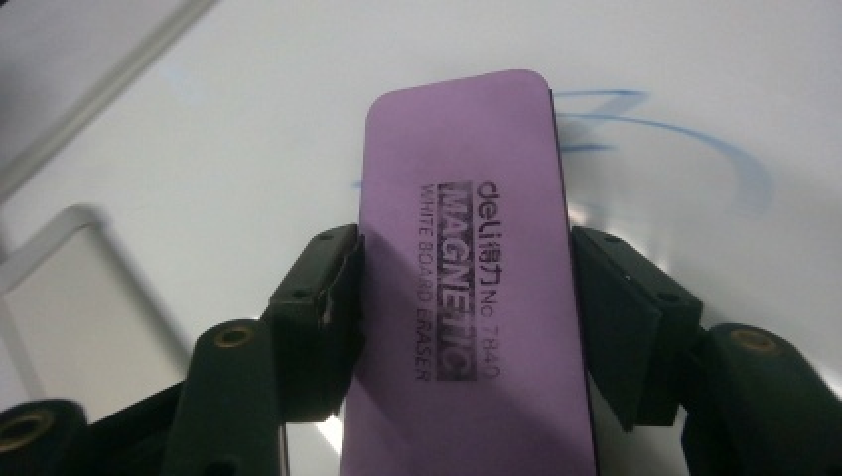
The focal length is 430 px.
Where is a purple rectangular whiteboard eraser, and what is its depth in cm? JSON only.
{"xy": [465, 401], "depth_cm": 7.8}
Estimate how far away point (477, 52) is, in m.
0.157
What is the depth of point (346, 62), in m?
0.173
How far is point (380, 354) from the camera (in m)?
0.085
